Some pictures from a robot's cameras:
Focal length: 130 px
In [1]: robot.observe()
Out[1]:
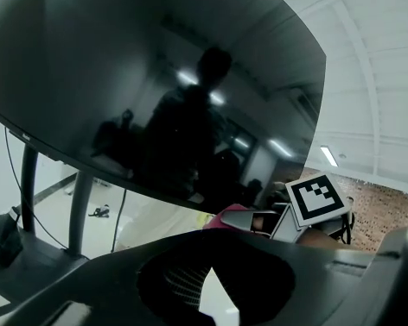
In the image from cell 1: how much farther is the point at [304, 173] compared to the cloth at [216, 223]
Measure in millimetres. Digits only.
3912

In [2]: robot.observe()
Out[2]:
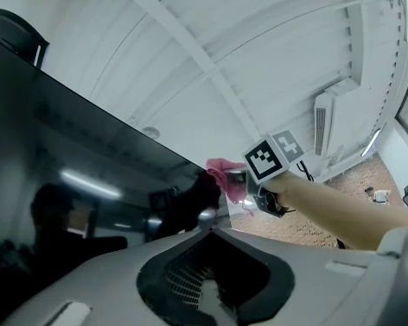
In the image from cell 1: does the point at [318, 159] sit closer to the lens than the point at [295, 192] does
no

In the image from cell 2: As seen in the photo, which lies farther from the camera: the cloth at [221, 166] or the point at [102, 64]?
point at [102, 64]

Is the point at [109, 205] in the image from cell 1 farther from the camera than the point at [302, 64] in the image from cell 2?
yes

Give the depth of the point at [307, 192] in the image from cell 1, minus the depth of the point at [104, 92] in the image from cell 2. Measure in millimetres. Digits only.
-989

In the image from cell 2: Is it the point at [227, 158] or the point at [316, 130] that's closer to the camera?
point at [316, 130]

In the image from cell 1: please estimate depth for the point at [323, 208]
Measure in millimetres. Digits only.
121

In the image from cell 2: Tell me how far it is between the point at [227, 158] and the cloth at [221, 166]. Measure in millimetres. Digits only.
2127

